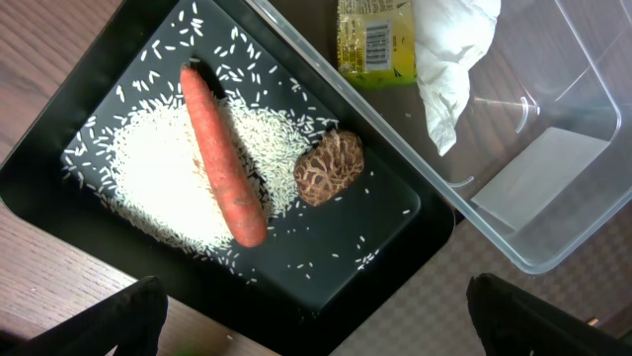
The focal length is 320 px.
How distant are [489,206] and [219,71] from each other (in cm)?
24.2

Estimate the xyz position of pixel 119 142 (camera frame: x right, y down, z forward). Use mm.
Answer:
(-141, -25, 227)

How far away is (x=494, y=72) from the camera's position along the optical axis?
261mm

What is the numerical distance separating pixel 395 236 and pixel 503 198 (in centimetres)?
9.6

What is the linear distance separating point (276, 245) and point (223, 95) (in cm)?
13.1

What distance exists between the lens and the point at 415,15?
8.51 inches

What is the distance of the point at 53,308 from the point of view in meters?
0.27

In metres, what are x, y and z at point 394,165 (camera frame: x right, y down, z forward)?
(0.064, -0.011, 0.268)

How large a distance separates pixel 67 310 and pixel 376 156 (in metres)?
0.29

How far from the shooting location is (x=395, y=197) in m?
0.28

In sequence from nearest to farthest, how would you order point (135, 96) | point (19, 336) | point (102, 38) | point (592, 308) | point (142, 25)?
point (102, 38) < point (142, 25) < point (135, 96) < point (19, 336) < point (592, 308)

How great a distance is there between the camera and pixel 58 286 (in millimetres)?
259

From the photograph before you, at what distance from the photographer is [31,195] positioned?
0.21 m

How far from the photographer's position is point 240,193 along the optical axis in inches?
9.01

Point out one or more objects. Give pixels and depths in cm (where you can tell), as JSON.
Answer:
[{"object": "carrot", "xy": [222, 157], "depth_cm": 22.0}, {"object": "white napkin", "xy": [449, 49], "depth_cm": 22.5}, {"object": "yellow-green wrapper", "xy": [375, 40], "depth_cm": 20.9}, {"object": "black tray", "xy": [396, 214], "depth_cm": 29.1}, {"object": "clear tub", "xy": [553, 169]}]

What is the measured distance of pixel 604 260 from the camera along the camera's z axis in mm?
364

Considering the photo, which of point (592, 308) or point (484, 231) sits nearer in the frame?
point (484, 231)

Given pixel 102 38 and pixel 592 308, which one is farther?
pixel 592 308
